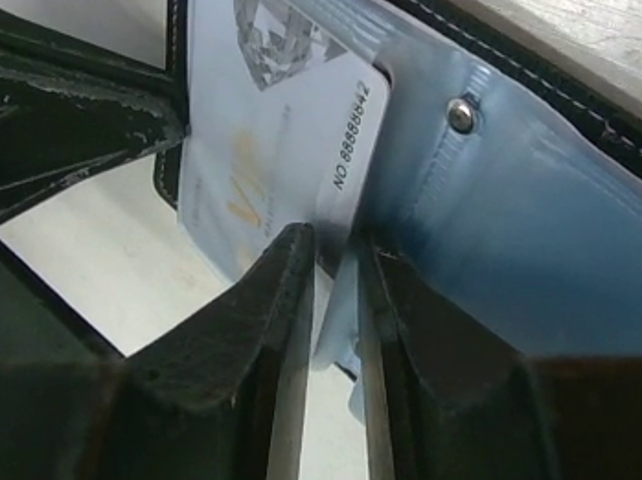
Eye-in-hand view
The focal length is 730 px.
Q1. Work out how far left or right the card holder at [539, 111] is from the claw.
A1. 0.032 m right

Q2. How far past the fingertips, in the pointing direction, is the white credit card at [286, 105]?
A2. approx. 0.017 m

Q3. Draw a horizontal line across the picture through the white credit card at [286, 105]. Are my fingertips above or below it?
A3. below

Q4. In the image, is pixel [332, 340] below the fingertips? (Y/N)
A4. Y

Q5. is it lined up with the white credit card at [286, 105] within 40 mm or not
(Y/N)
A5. Y

